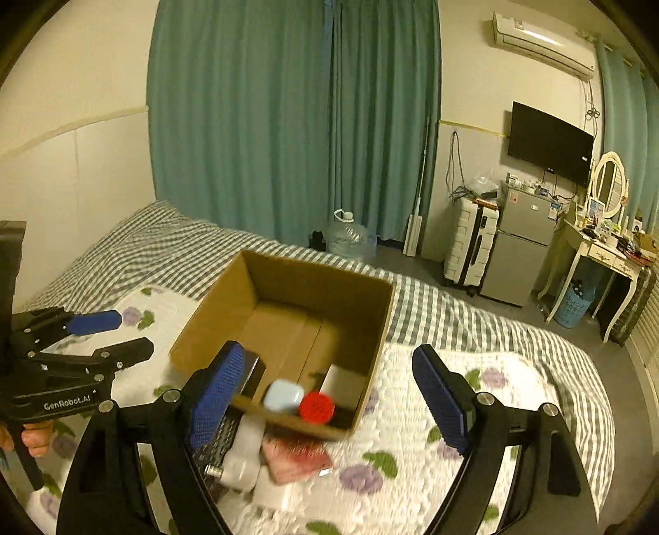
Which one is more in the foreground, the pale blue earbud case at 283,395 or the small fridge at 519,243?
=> I'd say the pale blue earbud case.
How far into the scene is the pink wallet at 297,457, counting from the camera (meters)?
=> The camera is 0.230 m from the pink wallet at 297,457.
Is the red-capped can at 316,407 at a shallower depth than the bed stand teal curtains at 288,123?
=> yes
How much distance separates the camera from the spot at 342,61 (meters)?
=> Depth: 1.585 m.
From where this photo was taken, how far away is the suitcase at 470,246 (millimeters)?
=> 1456 mm.
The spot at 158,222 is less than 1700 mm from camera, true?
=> yes
